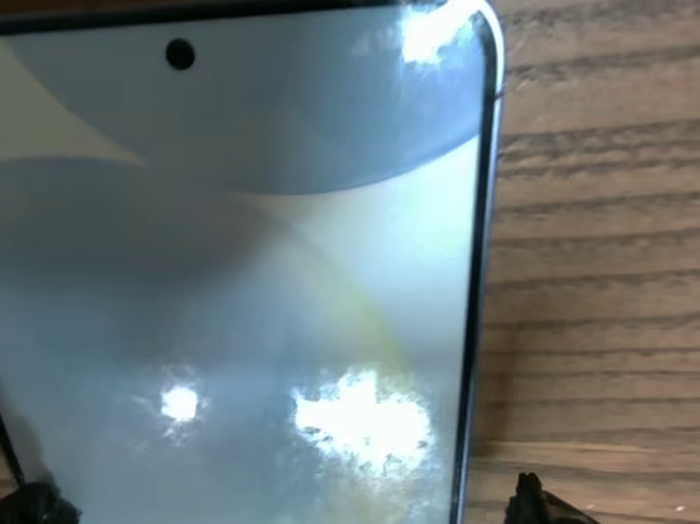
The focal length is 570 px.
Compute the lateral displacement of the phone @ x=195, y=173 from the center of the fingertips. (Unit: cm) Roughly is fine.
1 centimeter to the left

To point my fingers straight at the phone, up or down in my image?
up

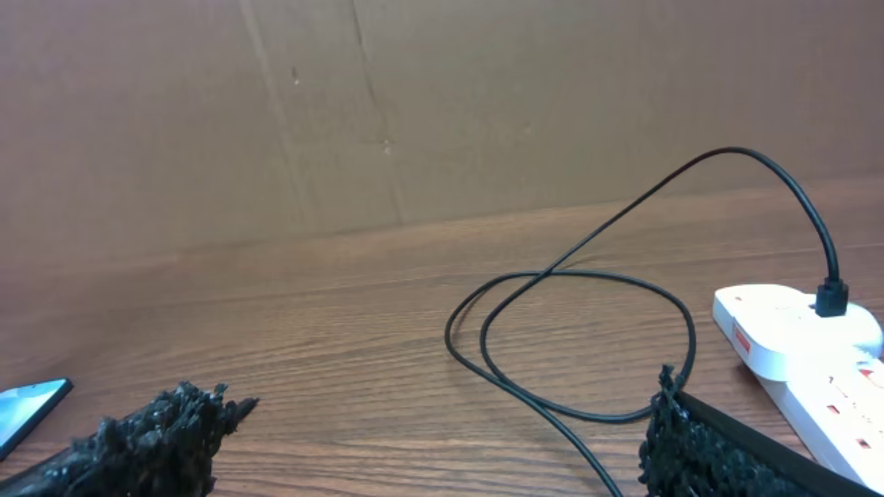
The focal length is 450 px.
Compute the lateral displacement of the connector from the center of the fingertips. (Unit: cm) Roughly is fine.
23 centimeters to the right

